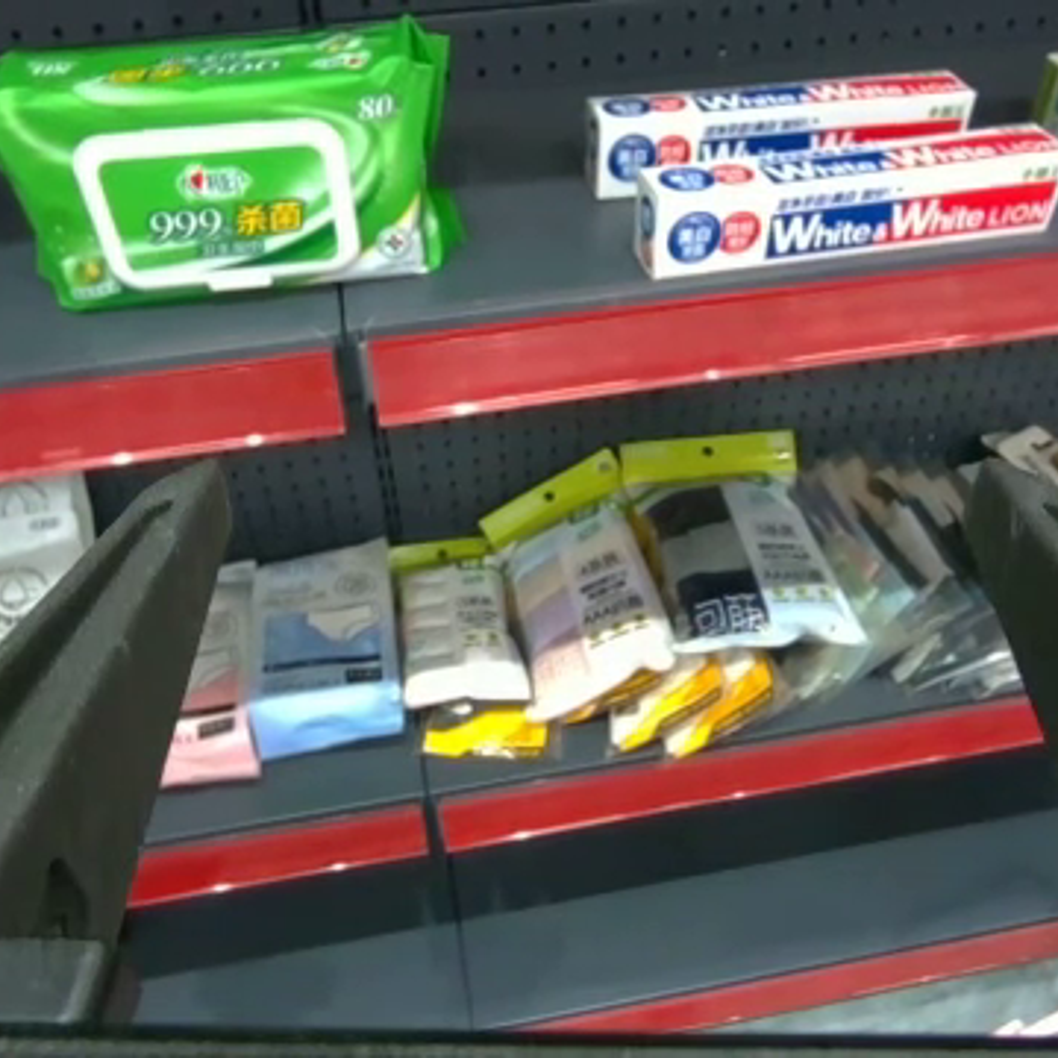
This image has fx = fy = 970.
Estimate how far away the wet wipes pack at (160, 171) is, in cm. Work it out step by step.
Physical size ≈ 18.2 cm
Edges: (10, 184), (429, 149)
Size in pixels = √((429 − 10)² + (184 − 149)²) = 420 px
Depth = focal length × physical size / size in pixels = 970 × 18.2 / 420 = 42.0 cm
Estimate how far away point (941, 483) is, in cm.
87.2
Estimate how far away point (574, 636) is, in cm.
74.6
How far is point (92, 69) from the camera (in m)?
0.418
